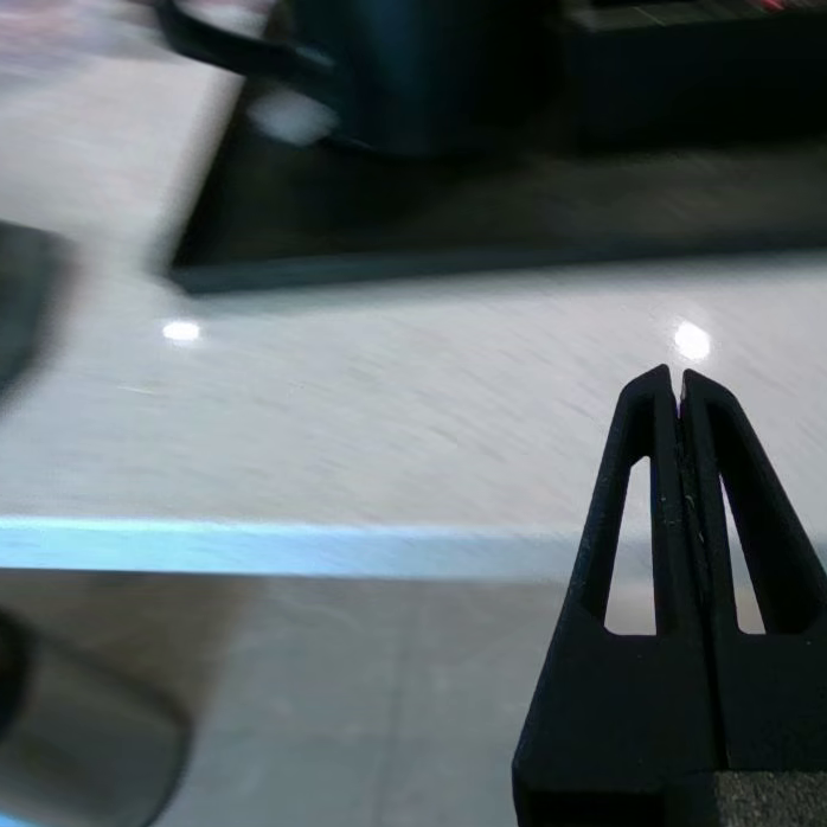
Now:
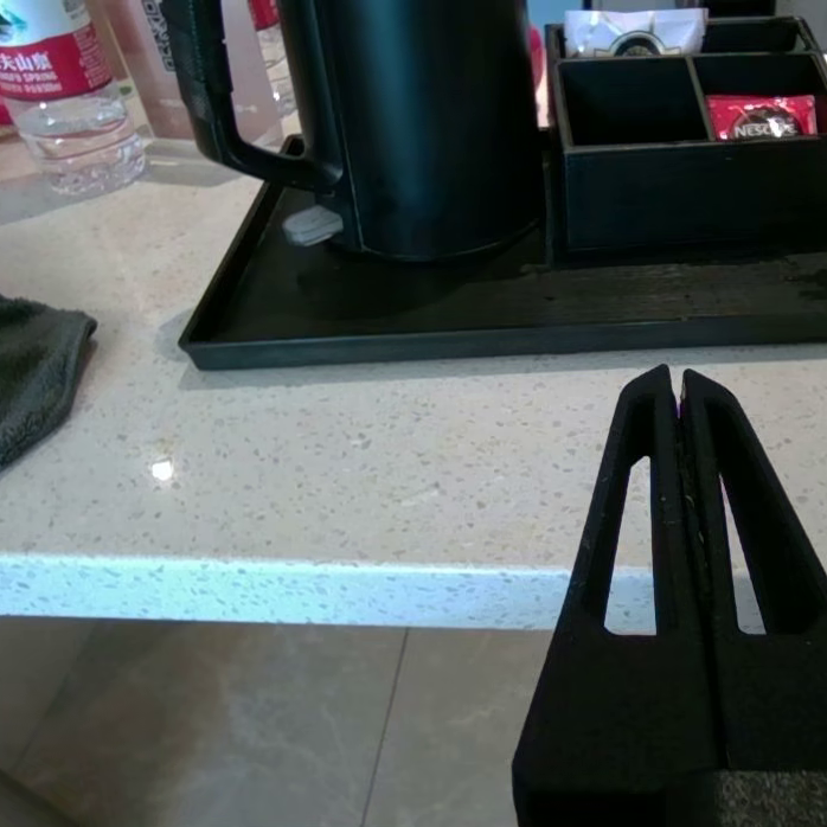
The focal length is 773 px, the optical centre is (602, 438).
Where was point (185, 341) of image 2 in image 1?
[167, 265]
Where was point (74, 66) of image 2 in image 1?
out of view
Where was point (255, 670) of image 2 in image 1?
hidden
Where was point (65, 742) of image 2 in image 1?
[121, 607]
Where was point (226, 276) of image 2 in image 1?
[204, 184]
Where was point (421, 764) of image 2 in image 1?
[455, 627]
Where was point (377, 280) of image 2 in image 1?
[371, 182]
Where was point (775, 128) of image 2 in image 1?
out of view
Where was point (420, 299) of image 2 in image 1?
[419, 205]
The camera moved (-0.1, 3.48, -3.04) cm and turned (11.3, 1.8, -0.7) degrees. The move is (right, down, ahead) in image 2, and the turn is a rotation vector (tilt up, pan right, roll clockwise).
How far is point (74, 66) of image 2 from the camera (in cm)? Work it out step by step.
Match in image 1: out of view, so can't triangulate
Depth ≈ 45.0 cm
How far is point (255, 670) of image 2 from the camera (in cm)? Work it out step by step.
Match in image 1: hidden, so can't triangulate
Depth ≈ 127.3 cm
